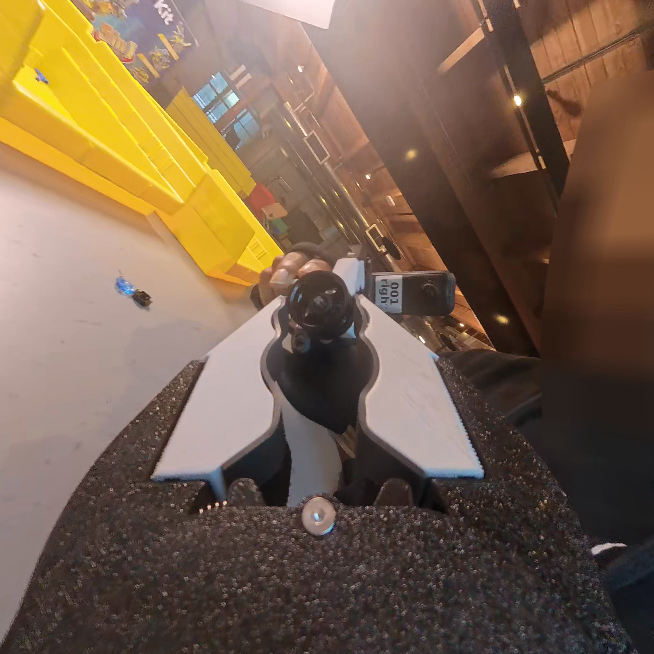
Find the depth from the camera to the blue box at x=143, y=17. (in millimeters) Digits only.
465
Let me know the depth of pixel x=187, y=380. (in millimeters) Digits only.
86
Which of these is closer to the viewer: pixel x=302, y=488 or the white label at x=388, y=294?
pixel x=302, y=488
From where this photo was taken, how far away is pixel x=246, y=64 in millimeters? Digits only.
4585
